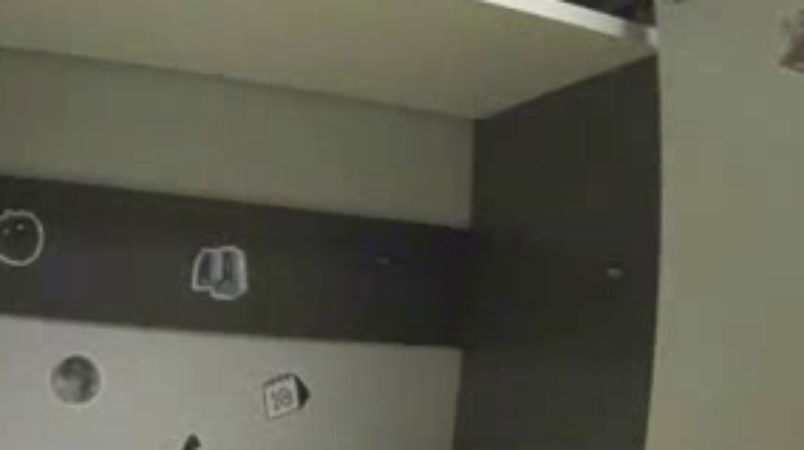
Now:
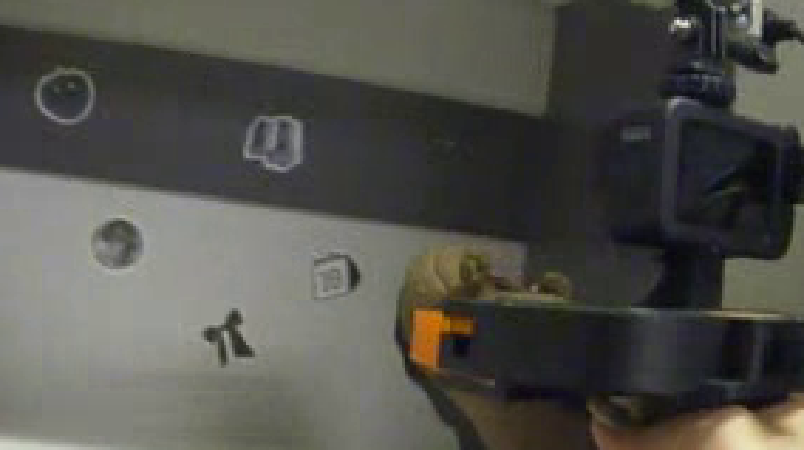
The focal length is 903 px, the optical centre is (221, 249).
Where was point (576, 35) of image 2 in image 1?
[494, 147]
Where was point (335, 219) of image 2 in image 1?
[281, 341]
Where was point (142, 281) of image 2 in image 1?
[102, 414]
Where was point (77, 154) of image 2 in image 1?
[30, 294]
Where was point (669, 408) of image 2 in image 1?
moved
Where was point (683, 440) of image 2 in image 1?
moved
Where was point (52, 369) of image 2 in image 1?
out of view
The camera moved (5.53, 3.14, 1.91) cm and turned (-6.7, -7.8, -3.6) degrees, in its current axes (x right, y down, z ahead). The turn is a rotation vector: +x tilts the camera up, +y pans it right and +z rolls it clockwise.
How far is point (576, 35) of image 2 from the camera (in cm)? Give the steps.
Same point in image 1: (494, 147)
Lens distortion: too large to triangulate
Depth ≈ 66.9 cm
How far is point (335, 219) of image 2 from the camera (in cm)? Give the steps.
Same point in image 1: (281, 341)
Lens distortion: too large to triangulate
Depth ≈ 68.9 cm
